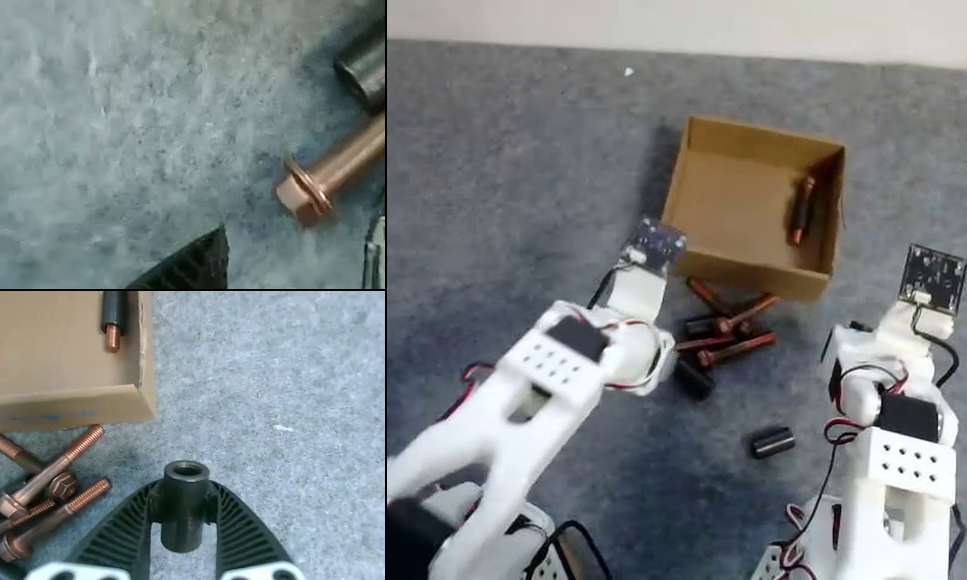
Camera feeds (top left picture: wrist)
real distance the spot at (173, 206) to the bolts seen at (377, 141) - 5.9 cm
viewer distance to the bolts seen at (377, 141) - 13.9 cm
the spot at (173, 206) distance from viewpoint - 15.4 cm
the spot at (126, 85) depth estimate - 15.7 cm
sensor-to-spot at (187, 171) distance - 15.4 cm
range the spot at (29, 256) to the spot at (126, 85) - 5.5 cm
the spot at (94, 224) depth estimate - 15.6 cm
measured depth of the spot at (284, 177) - 15.1 cm
